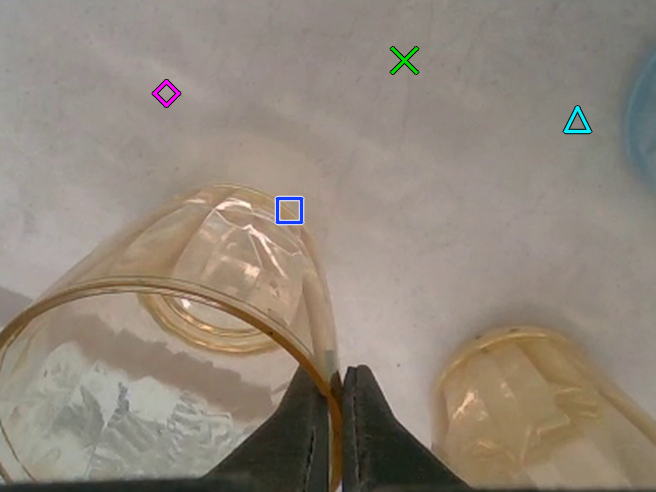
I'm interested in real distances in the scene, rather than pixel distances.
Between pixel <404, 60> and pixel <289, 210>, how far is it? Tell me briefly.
The Euclidean distance from pixel <289, 210> to pixel <404, 60> measures 5.7 cm.
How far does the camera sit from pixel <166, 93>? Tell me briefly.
The image puts pixel <166, 93> at a depth of 19.7 cm.
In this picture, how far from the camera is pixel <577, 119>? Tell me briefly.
Pixel <577, 119> sits 20.0 cm from the camera.
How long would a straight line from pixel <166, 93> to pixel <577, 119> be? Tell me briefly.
The Euclidean distance from pixel <166, 93> to pixel <577, 119> measures 12.5 cm.
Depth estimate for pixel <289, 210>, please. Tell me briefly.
Along the camera's viewing axis, pixel <289, 210> is 20.9 cm out.
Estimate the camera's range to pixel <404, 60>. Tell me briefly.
By my estimate, pixel <404, 60> is 19.4 cm from the camera.
